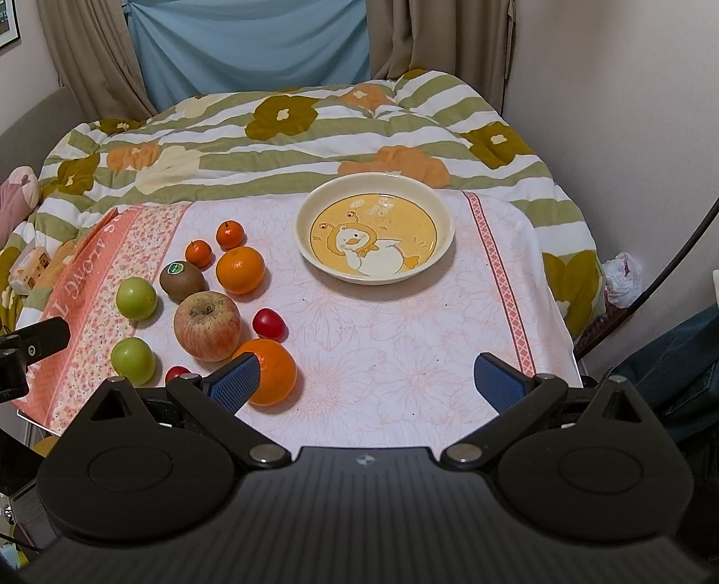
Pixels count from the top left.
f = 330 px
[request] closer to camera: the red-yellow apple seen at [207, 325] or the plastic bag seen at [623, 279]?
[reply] the red-yellow apple
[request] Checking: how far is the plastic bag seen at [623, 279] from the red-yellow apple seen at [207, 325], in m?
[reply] 0.94 meters
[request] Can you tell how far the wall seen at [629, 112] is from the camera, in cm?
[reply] 61 centimeters
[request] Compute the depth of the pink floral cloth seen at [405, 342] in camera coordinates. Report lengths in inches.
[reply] 13 inches
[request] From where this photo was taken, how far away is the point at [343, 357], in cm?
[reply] 33 centimeters
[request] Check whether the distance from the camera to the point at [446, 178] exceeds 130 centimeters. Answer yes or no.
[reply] no
